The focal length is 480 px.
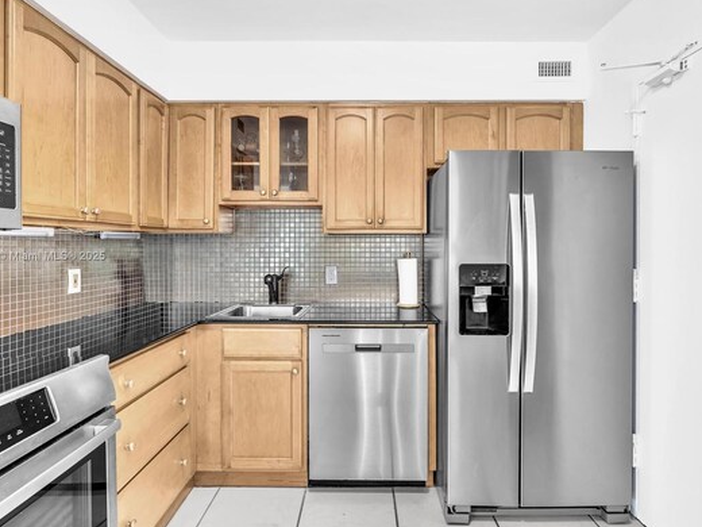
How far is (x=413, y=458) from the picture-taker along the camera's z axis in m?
2.61

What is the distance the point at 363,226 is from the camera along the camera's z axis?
295 cm

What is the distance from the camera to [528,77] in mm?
2867

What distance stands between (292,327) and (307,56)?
1632mm

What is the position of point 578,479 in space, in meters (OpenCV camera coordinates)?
(1.09, 1.04, 2.30)

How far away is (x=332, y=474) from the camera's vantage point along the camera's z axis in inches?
104

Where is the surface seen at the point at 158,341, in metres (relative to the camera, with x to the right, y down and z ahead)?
(-0.88, 0.35, 2.23)

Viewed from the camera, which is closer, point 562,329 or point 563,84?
point 562,329

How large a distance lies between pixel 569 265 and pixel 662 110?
0.79m

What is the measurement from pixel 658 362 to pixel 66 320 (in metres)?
2.72

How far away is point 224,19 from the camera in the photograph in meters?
2.67

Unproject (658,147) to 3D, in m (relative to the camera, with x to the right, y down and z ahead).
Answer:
(1.39, -0.52, 2.14)

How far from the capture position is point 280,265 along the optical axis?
3.28m

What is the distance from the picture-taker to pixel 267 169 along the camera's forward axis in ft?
9.69

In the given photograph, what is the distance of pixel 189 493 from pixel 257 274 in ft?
4.43

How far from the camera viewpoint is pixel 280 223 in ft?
10.7

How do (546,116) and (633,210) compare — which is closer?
(633,210)

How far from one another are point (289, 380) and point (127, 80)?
5.77 feet

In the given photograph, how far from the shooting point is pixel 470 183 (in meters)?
2.28

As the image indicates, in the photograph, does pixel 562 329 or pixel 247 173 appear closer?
pixel 562 329

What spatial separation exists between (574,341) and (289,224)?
1889 mm
